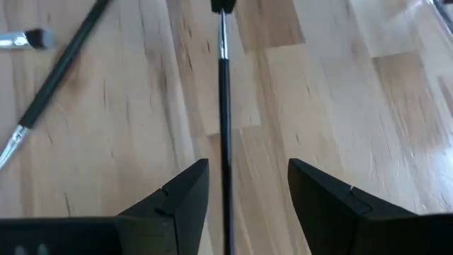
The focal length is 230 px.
[INFO] fingertips → the silvery-ferruled brush seen at 35,39 (centimeters): 14.6
